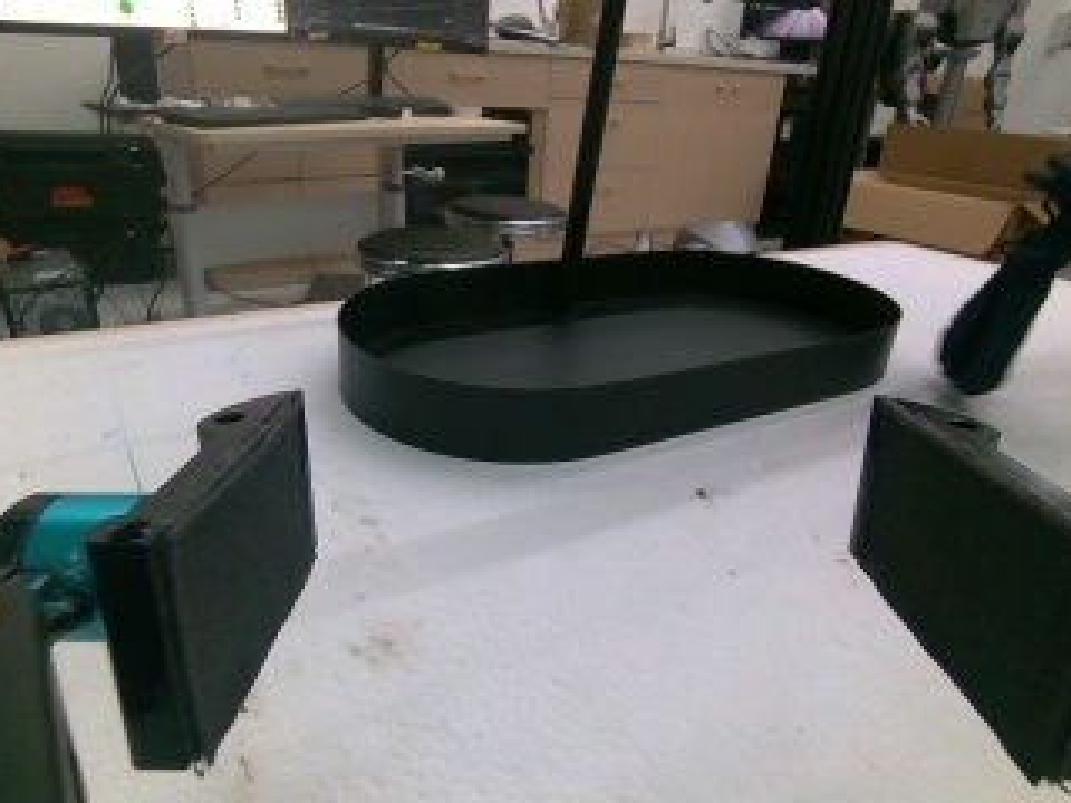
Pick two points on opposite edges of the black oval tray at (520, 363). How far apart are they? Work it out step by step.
Physical size ≈ 25.1 cm
Edges: (344, 378), (891, 332)
Apparent size = √((891 − 344)² + (378 − 332)²) = 549 px
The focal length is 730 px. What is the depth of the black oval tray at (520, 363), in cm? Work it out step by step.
Depth = focal length × physical size / apparent size = 730 × 25.1 / 549 = 33.4 cm
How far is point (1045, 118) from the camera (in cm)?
344.4
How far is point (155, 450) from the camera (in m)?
0.271
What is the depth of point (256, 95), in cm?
233.8
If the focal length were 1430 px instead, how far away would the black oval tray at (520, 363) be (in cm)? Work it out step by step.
Depth = focal length × physical size / apparent size = 1430 × 25.1 / 549 = 65.4 cm
